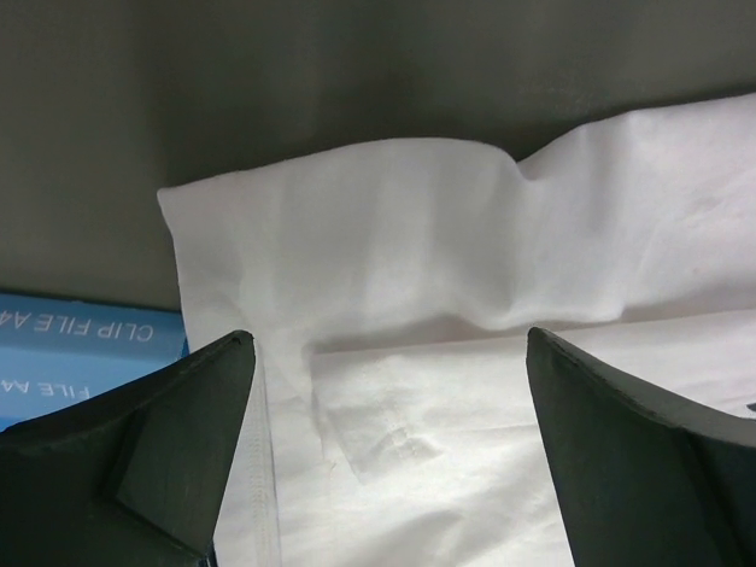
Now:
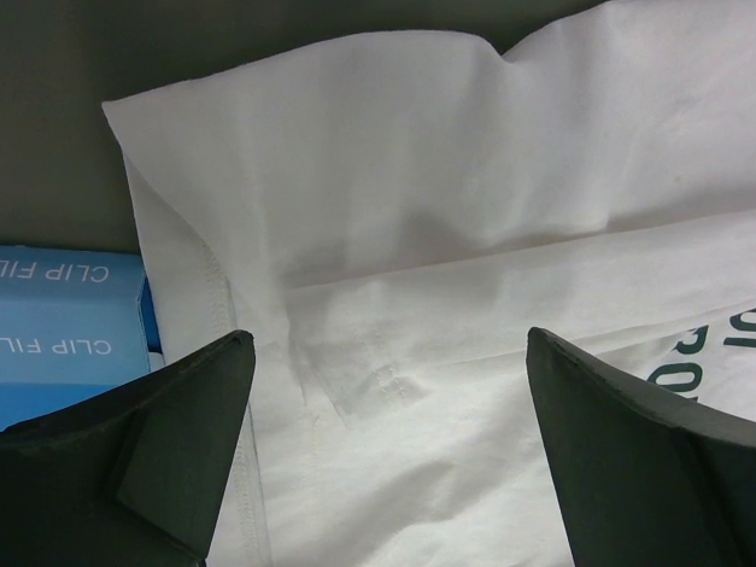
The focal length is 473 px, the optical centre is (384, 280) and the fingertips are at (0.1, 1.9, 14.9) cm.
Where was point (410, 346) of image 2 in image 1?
[425, 411]
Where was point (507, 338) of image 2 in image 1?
[517, 411]
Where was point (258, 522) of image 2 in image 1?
[273, 554]
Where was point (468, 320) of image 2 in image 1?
[481, 393]
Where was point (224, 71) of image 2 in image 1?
[267, 166]
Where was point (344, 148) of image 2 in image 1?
[371, 238]
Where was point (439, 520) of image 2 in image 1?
out of view
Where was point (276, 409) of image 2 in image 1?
[296, 455]
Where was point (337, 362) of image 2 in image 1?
[355, 425]
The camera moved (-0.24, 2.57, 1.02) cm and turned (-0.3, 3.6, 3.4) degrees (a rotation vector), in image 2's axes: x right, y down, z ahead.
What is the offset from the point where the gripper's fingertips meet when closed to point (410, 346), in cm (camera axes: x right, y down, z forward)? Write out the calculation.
Match in image 1: (425, 411)
Lens distortion: small
Corrected for the turn = (425, 411) rotated by (0.3, -3.6, -3.4) degrees = (403, 406)
Shift in y = 406 − 346 = 60 px
Pixels from centre = 406 − 280 = 126 px
Depth = (focal length × move down − pixels from centre × move ahead) ÷ shift = (473 × 2.57 − 126 × 1.02) ÷ 60 = (1215.61 − 128.52) ÷ 60 = 1087.09 ÷ 60 = 18.1 cm
Right of the camera = (x − centre x) × depth ÷ focal length = (410 − 384) × 18.1 ÷ 473 = 1.0 cm
Down from the camera = (y − centre y) × depth ÷ focal length = (346 − 280) × 18.1 ÷ 473 = 2.5 cm
From the fingertips = (right, down, depth) − fingertips = (1.0, 2.5, 18.1) − (0.1, 1.9, 14.9) = (0.9, 0.6, 3.2) cm
Between the fingers? no
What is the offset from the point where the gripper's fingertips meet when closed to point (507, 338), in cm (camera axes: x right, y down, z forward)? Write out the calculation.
Match in image 1: (517, 411)
Lens distortion: small
Corrected for the turn = (517, 411) rotated by (0.3, -3.6, -3.4) degrees = (493, 399)
Shift in y = 399 − 338 = 61 px
Pixels from centre = 399 − 280 = 119 px
Depth = (focal length × move down − pixels from centre × move ahead) ÷ shift = (473 × 2.57 − 119 × 1.02) ÷ 61 = (1215.61 − 121.38) ÷ 61 = 1094.23 ÷ 61 = 17.9 cm
Right of the camera = (x − centre x) × depth ÷ focal length = (507 − 384) × 17.9 ÷ 473 = 4.7 cm
Down from the camera = (y − centre y) × depth ÷ focal length = (338 − 280) × 17.9 ÷ 473 = 2.2 cm
From the fingertips = (right, down, depth) − fingertips = (4.7, 2.2, 17.9) − (0.1, 1.9, 14.9) = (4.6, 0.3, 3.0) cm
Between the fingers? no
